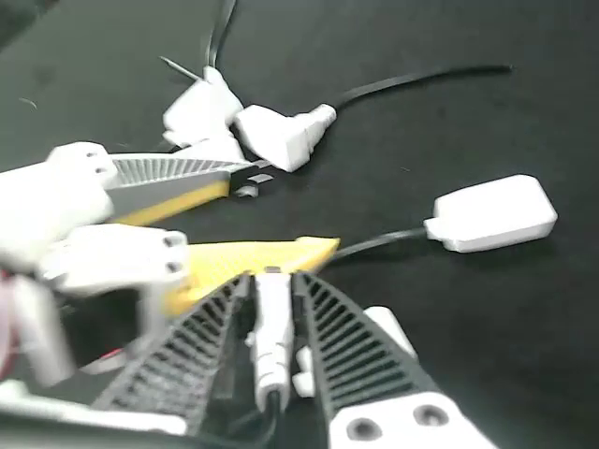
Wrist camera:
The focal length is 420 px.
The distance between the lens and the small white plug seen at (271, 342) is 11.3 cm.
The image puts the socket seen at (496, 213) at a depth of 21.9 cm.
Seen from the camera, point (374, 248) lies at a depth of 24.4 cm.
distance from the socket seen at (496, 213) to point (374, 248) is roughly 6.6 cm
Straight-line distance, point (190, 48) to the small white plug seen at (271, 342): 33.9 cm.
